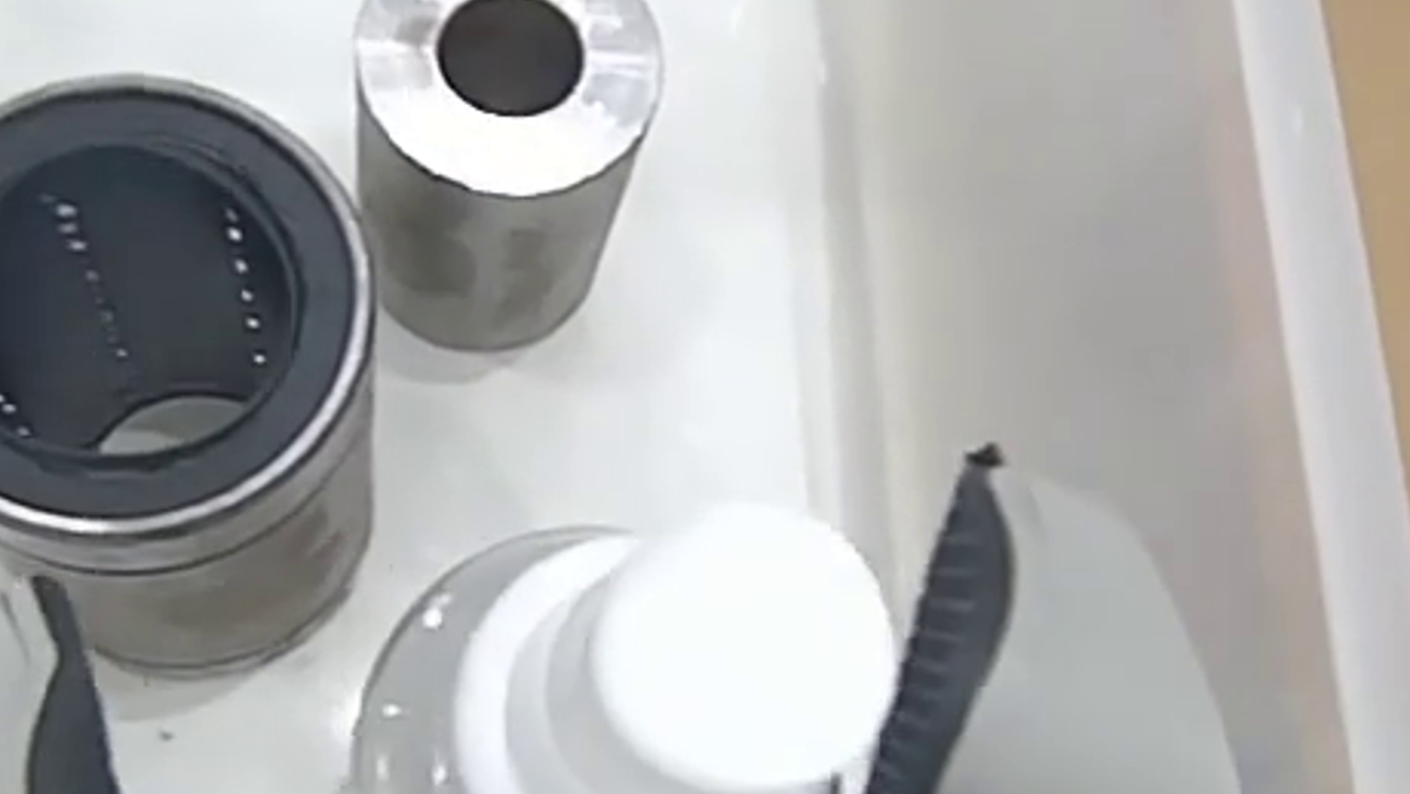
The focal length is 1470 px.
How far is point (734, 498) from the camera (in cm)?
22.1
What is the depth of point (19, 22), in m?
0.228
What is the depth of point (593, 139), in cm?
17.6
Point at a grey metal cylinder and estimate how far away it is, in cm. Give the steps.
Location: (510, 68)
Opposite edges: (357, 134), (645, 134)
Size in the image = 645 − 357 = 288 px
Real size ≈ 3.5 cm
Distance = focal length × real size / size in the image = 1470 × 3.5 / 288 = 17.9 cm
